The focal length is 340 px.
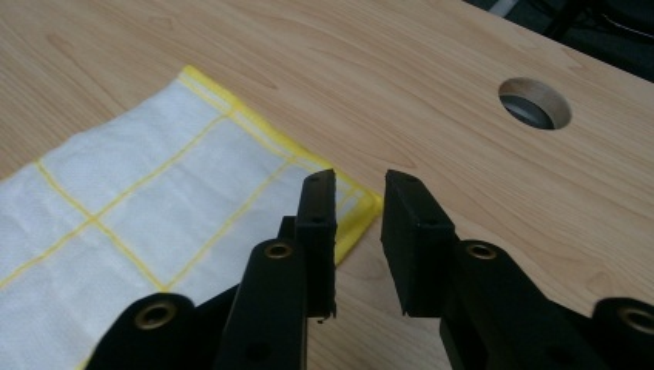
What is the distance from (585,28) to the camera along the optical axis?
130.3 centimetres

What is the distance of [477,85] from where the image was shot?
0.231m

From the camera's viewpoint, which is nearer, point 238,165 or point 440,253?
point 440,253

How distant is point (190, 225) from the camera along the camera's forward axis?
155 mm

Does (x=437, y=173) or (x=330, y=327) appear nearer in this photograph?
(x=330, y=327)

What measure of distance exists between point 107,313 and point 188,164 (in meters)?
0.076

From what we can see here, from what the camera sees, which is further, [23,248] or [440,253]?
[23,248]

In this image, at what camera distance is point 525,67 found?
0.812 ft

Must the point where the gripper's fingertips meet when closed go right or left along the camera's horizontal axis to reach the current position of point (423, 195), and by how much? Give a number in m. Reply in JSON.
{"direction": "right", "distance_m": 0.017}

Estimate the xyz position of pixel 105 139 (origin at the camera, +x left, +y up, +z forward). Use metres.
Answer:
(0.115, 0.024, 0.174)

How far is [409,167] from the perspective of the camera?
0.615ft

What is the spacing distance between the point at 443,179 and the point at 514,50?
148mm

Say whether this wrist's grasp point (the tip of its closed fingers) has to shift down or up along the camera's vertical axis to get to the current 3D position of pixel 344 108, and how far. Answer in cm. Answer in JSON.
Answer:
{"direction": "up", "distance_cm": 5.3}

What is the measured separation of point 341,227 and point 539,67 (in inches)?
8.21

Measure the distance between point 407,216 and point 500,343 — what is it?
35 millimetres

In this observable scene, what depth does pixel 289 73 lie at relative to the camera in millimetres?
220

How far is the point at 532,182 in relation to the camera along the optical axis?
190 millimetres

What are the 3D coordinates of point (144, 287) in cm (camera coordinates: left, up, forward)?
(7.6, -4.3, 13.9)

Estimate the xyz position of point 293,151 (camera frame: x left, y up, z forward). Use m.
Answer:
(0.018, 0.018, 0.181)

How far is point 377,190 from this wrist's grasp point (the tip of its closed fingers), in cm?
6.8

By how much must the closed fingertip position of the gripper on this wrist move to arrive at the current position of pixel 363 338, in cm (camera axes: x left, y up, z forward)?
(-0.6, -5.7, 2.6)

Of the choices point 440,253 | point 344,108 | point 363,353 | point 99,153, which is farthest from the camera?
point 344,108

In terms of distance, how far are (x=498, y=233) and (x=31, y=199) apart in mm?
225

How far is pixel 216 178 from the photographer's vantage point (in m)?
0.169

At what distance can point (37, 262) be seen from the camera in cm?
14.1

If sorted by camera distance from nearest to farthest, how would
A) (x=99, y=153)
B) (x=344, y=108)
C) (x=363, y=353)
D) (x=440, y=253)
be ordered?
(x=440, y=253) < (x=363, y=353) < (x=99, y=153) < (x=344, y=108)

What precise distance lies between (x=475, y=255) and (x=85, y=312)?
5.78 inches
